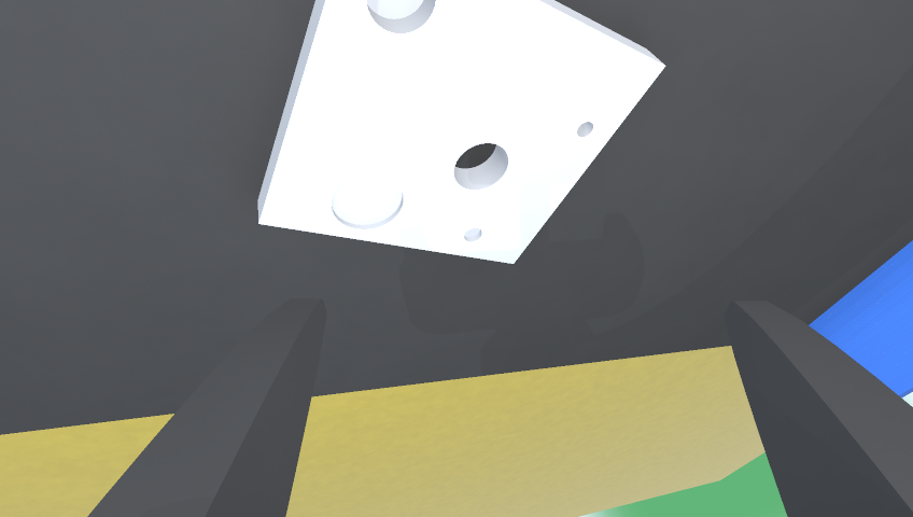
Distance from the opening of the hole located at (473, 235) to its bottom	0.3 cm
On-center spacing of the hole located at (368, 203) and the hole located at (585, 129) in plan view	11.1 cm
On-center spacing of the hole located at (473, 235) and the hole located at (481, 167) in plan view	4.6 cm
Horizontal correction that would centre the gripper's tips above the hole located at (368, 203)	7.1 cm
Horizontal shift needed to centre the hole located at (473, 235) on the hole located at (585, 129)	8.1 cm
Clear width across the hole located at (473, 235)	1.0 cm
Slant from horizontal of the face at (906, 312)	90°
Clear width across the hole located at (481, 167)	2.8 cm
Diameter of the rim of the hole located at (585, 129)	0.8 cm
